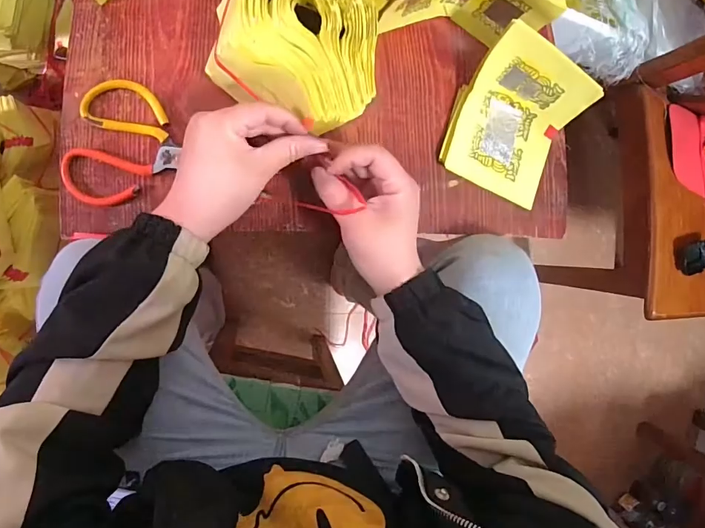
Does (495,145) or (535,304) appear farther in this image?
(495,145)

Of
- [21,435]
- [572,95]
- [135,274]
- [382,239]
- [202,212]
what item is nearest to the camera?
[21,435]

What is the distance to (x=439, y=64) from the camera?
0.50m

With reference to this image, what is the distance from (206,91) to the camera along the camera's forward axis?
1.421 ft

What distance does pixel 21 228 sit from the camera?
46.3 centimetres

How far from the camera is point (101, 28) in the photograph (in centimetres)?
39.9

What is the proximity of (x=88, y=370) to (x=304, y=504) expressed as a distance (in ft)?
0.62

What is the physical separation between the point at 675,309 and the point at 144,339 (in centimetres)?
82.6

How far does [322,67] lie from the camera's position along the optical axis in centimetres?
34.1

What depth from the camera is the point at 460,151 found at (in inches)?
19.88

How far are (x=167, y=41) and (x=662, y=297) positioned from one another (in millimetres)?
822

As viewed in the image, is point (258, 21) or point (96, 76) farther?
point (96, 76)

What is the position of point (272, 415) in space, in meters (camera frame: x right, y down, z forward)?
(-0.107, 0.209, 0.594)

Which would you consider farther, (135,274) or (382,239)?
(382,239)

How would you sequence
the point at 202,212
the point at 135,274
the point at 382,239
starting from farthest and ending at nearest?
the point at 382,239, the point at 202,212, the point at 135,274

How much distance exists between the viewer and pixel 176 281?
327 mm

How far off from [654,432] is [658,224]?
3.108 ft

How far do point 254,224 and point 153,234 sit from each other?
15.2 centimetres

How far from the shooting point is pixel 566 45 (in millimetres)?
681

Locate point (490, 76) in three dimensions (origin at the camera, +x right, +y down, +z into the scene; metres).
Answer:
(0.168, -0.219, 0.486)

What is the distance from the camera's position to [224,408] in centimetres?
45.3

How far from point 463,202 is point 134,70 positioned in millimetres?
393

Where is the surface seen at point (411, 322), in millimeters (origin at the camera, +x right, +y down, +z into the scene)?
(50, 48, 382)
